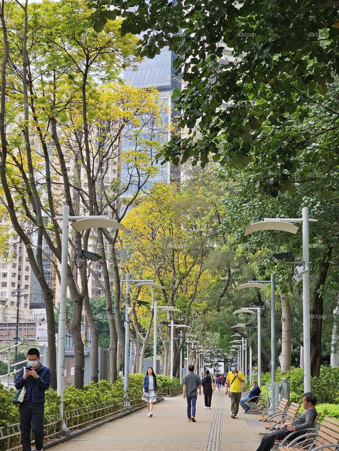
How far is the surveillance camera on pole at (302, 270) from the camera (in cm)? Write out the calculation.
Edge pixels: (294, 272), (308, 268)
Physical size ≈ 31.7 cm
Apparent size = √((308 - 294)² + (272 - 268)²) = 15 px
Focal length ≈ 610 px
Depth = focal length · physical size / apparent size = 610 · 31.7 / 15 = 1289.1 cm
